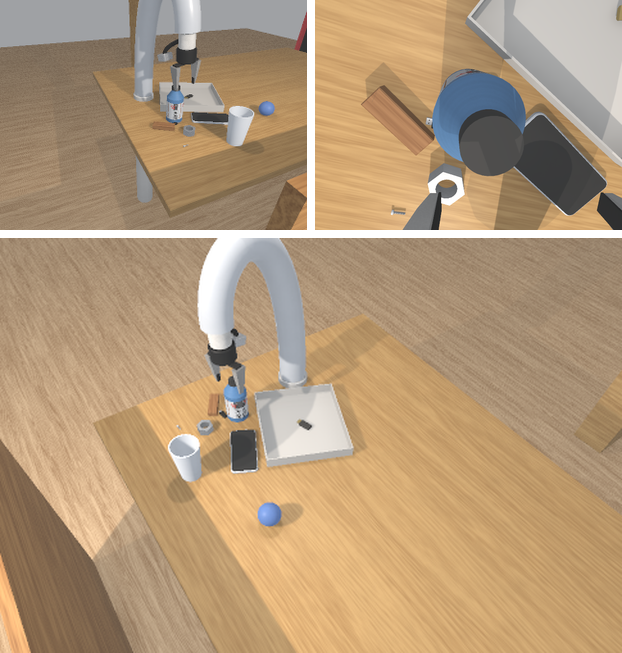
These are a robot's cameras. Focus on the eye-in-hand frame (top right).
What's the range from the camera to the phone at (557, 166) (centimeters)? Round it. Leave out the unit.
24
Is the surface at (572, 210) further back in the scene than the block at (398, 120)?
yes
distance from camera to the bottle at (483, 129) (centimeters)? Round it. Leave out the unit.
9
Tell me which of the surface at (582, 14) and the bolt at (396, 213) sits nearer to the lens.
surface at (582, 14)
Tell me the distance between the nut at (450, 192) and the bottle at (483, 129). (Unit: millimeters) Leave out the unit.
176
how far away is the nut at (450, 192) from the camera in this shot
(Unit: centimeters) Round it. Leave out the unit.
24
